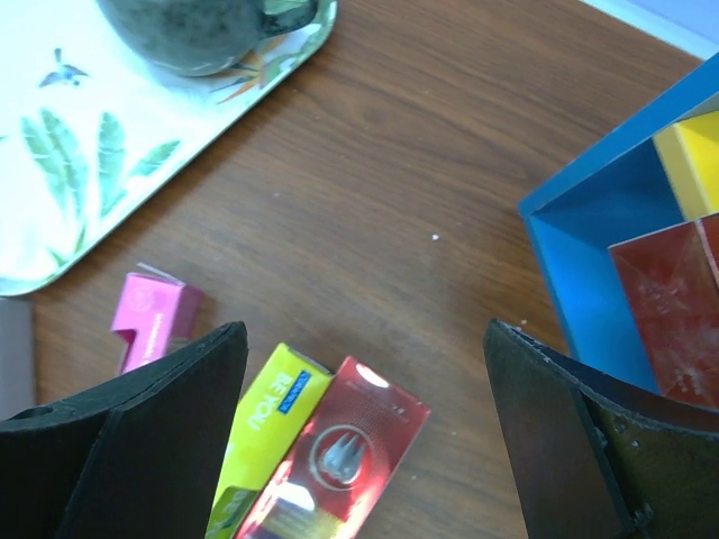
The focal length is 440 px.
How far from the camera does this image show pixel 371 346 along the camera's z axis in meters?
0.288

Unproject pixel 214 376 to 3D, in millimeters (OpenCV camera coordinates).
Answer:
(-41, 27, 118)

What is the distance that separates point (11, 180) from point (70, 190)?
3.7 cm

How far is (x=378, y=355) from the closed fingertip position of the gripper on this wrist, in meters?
0.142

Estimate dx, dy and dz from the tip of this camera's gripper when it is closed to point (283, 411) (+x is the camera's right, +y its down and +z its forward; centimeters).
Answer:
(-3.9, 4.7, 6.2)

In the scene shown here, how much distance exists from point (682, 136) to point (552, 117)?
0.546 ft

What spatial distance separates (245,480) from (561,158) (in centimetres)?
28.6

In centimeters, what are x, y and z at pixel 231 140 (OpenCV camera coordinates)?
(-9.3, -9.3, 30.1)

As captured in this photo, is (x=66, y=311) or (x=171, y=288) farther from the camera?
(x=66, y=311)

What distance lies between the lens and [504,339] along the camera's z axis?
0.127 metres

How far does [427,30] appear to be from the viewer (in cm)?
32.1

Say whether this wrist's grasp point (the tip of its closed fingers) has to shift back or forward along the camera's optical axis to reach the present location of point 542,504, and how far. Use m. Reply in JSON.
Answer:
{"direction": "back", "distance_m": 0.049}

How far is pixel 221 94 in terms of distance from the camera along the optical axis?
0.299m

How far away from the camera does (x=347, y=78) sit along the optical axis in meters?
0.312

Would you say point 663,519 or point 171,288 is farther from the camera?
point 171,288

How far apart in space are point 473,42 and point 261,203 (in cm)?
19.5

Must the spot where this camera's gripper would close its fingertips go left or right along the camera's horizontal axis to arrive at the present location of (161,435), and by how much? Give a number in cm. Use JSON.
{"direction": "left", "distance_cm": 4.1}

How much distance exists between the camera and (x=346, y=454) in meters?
0.240

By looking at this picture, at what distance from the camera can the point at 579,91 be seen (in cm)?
32.1

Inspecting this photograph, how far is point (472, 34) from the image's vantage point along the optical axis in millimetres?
322

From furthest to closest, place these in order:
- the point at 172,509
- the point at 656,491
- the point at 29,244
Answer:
1. the point at 29,244
2. the point at 172,509
3. the point at 656,491

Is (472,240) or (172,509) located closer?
(172,509)

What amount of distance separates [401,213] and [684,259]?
0.171 m

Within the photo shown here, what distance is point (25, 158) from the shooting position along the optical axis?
11.23 inches

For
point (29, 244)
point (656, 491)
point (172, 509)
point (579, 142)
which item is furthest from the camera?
point (579, 142)

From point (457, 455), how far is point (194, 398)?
220 mm

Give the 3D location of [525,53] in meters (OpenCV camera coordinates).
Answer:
(0.116, -0.165, 0.323)
